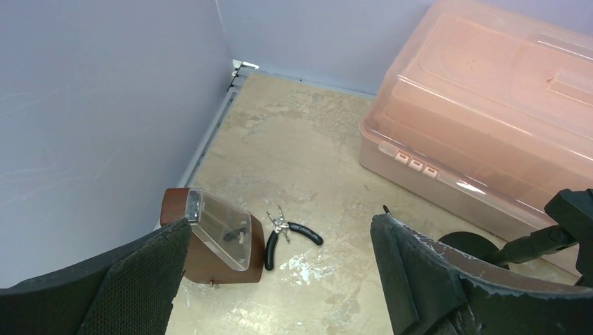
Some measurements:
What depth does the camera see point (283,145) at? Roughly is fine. about 536 mm
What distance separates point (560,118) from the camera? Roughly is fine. about 300 mm
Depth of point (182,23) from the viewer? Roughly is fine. about 458 mm
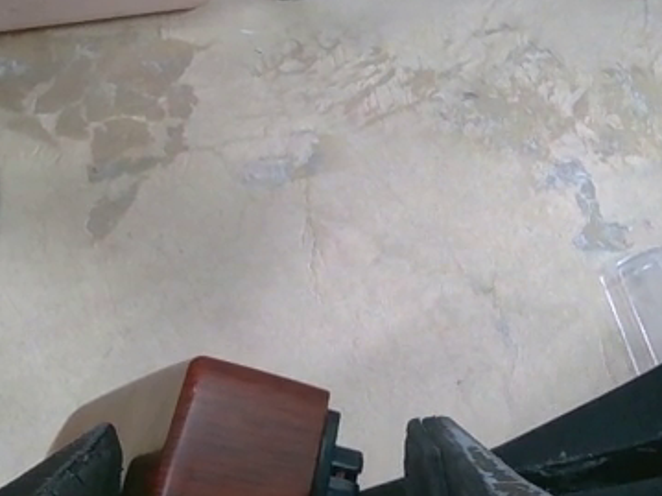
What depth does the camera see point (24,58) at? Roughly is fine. about 372 mm
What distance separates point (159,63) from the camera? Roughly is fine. about 390 mm
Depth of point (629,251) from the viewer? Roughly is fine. about 413 mm
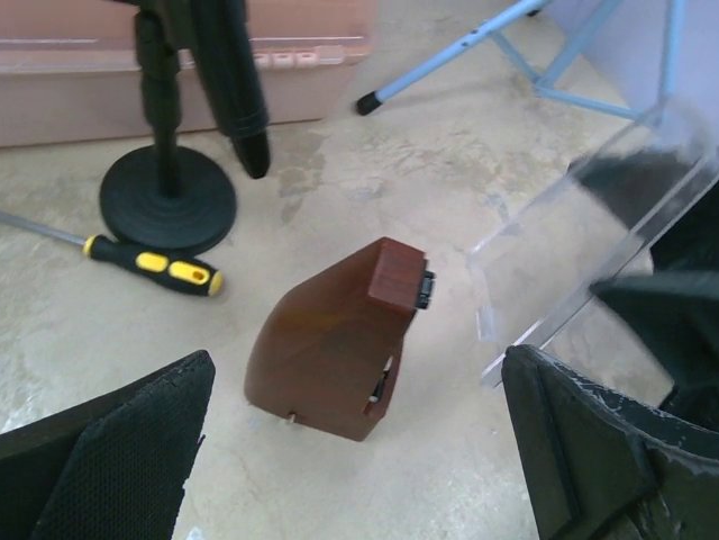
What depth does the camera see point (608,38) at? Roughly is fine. about 709 mm
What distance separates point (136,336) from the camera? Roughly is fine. about 379 mm
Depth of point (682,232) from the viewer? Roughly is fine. about 231 mm
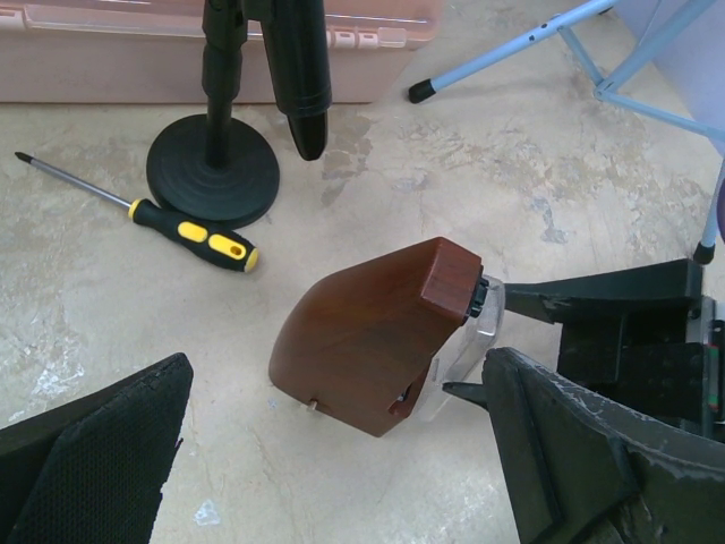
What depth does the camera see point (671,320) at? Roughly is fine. about 256 mm
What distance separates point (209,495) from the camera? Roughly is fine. about 336 mm
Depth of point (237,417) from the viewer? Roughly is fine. about 360 mm
